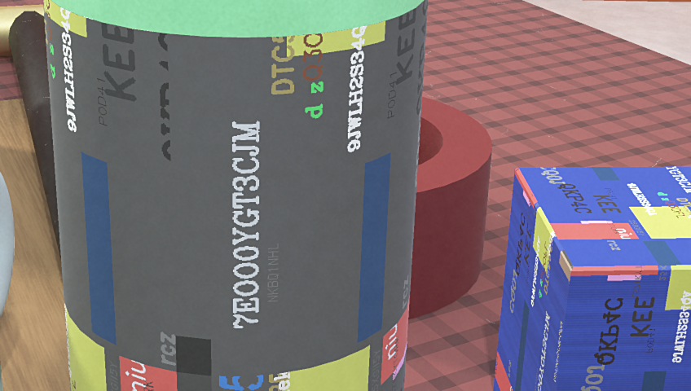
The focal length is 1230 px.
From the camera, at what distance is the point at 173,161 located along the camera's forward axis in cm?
22.1

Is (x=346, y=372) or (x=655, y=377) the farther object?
(x=655, y=377)

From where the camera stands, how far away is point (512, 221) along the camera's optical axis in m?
0.356

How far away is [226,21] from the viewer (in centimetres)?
21.0

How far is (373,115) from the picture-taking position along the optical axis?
0.229 meters

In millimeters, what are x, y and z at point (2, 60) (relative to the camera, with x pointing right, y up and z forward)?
(-186, 73, 665)

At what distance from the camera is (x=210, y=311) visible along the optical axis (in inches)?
9.16

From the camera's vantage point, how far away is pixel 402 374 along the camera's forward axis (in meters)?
0.272

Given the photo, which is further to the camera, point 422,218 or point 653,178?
point 422,218

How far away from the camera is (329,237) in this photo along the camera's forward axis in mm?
233

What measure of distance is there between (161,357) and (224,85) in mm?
58

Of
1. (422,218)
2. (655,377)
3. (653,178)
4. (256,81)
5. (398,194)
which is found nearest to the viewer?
(256,81)

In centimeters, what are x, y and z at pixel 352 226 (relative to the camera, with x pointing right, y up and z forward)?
(0.1, -0.6, 23.5)

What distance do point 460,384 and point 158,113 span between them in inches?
7.80

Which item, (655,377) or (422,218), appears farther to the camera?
(422,218)

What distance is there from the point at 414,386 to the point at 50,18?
197 mm

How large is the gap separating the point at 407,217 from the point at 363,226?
1.8cm

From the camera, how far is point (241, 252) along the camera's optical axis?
0.228 metres

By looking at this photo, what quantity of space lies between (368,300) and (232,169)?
44 mm

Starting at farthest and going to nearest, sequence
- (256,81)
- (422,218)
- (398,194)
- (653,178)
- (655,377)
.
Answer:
(422,218), (653,178), (655,377), (398,194), (256,81)

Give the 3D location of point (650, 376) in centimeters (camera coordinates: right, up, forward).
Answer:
(7.7, -4.6, 31.1)

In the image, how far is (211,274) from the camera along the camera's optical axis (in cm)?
22.9

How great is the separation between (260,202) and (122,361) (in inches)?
1.87
